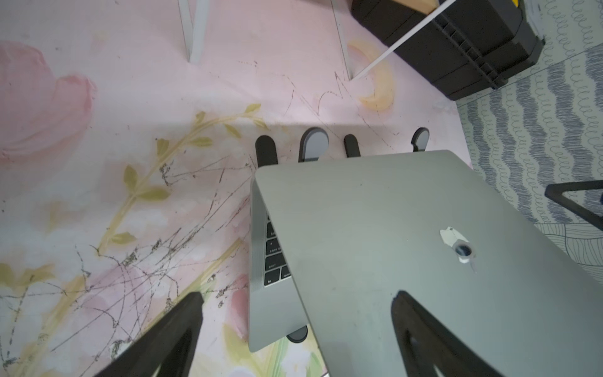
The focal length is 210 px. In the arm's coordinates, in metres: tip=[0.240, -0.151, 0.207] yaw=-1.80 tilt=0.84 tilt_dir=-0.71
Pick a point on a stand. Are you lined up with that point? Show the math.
Stand: pixel (313, 143)
Going straight down, the gripper lands at: (228, 265)
Error right in the picture ~ 0.046 m
Error up in the picture ~ 0.107 m
Picture right, in the arm's axes = (cos(yaw), sin(yaw)) = (cos(-1.80), sin(-1.80)) = (-0.227, -0.974)
Picture up, in the arm's axes = (-sin(yaw), cos(yaw)) = (0.974, -0.227)
Move = error right * picture right + error up * picture up = 0.046 * (-0.227, -0.974) + 0.107 * (0.974, -0.227) = (0.094, -0.069) m
Goal = tip + move = (0.240, -0.151) + (0.094, -0.069) = (0.334, -0.220) m
Distance to move = sqrt(0.094**2 + (-0.069)**2) = 0.117 m
Lined up (within 0.02 m)? 0.117 >= 0.02, so no
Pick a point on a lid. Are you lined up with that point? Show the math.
Lid: pixel (407, 244)
Going straight down, the gripper lands at: (228, 265)
Error right in the picture ~ 0.105 m
Error up in the picture ~ 0.024 m
Picture right, in the arm's axes = (cos(yaw), sin(yaw)) = (cos(-1.80), sin(-1.80)) = (-0.227, -0.974)
Picture up, in the arm's axes = (-sin(yaw), cos(yaw)) = (0.974, -0.227)
Move = error right * picture right + error up * picture up = 0.105 * (-0.227, -0.974) + 0.024 * (0.974, -0.227) = (0.000, -0.108) m
Goal = tip + move = (0.240, -0.151) + (0.000, -0.108) = (0.240, -0.259) m
Distance to move = sqrt(0.000**2 + (-0.108)**2) = 0.108 m
Lined up (within 0.02 m)? 0.108 >= 0.02, so no
